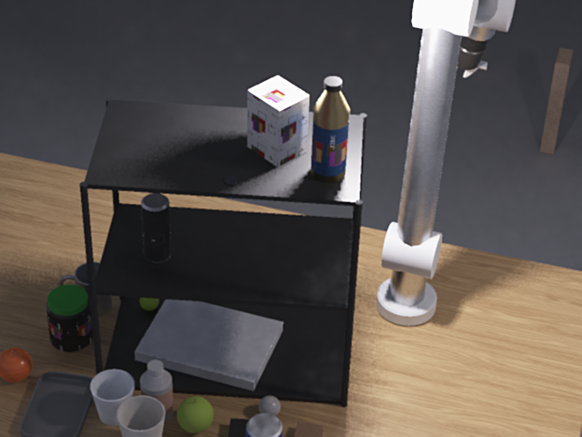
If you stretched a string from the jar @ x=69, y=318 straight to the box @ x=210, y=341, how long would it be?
0.29 meters
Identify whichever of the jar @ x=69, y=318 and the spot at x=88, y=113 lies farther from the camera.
the spot at x=88, y=113
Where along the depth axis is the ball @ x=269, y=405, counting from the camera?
2.66 meters
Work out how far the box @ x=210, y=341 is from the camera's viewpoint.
2.80 meters
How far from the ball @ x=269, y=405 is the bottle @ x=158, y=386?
0.22 meters
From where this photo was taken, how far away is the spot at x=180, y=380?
2.75 meters
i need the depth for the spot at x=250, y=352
2.78 meters
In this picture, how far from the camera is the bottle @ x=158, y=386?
2.62 meters
